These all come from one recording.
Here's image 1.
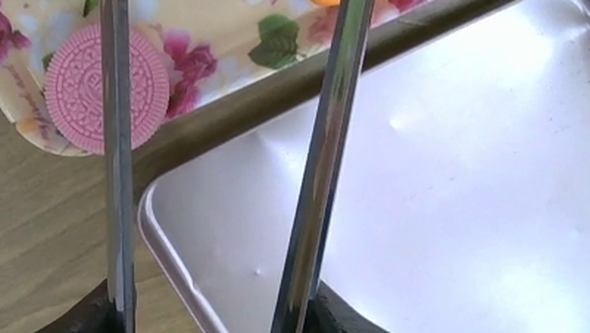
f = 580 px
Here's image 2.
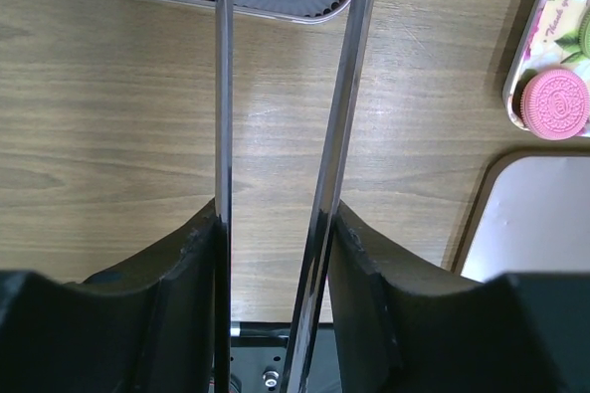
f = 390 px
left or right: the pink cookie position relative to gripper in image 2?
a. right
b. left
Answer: a
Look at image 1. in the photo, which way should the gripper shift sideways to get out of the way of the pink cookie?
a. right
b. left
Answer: a
